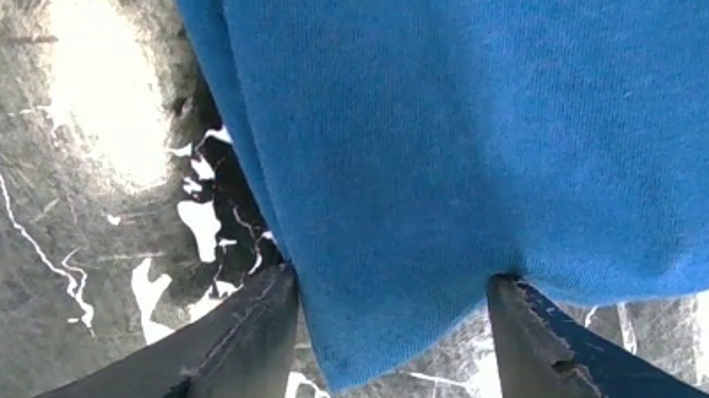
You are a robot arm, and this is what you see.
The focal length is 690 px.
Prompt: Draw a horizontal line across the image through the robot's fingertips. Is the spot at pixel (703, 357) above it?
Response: No.

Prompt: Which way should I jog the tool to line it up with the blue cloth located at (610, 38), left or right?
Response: Right for the blue cloth located at (610, 38).

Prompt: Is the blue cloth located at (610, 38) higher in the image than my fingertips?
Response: Yes.

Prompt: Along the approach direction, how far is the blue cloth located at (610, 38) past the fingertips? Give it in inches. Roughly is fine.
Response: 1 in in the pointing direction.

